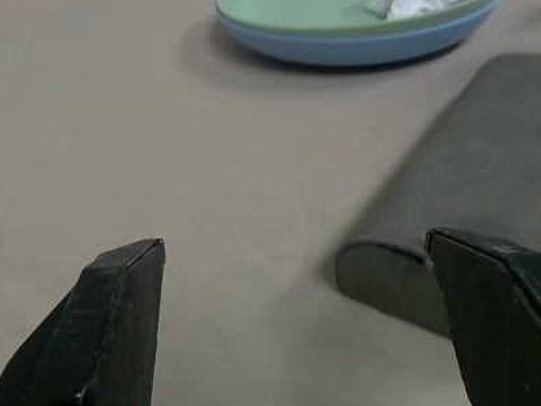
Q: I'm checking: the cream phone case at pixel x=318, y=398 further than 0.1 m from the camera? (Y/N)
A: Can't see any cream phone case.
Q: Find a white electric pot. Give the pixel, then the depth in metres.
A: No white electric pot in view.
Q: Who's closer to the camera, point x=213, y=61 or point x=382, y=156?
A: point x=382, y=156
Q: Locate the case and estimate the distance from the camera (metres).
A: x=486, y=165, 0.199 m
